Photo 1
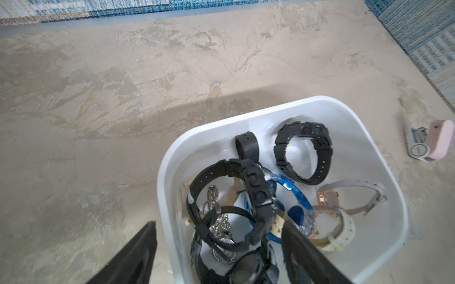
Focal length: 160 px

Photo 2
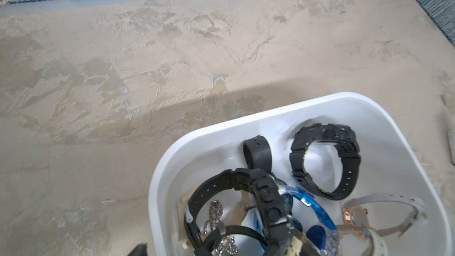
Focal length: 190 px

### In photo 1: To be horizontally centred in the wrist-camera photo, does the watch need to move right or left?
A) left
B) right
A)

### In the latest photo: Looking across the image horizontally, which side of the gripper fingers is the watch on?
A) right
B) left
A)

